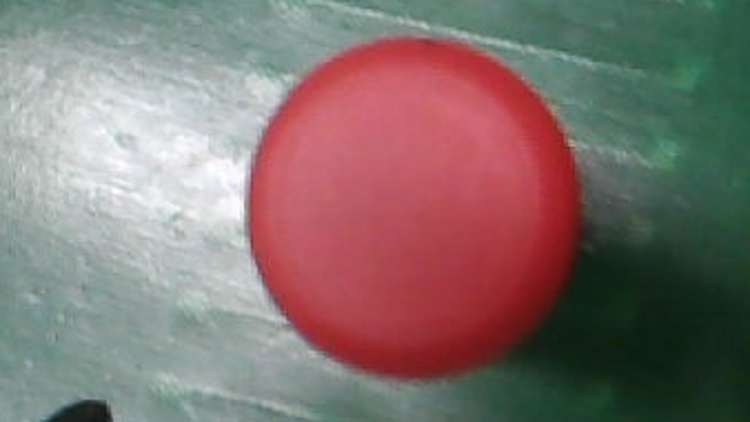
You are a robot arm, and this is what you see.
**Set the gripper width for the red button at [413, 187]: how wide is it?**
roughly 3.4 centimeters

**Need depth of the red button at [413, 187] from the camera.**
roughly 11.1 centimeters

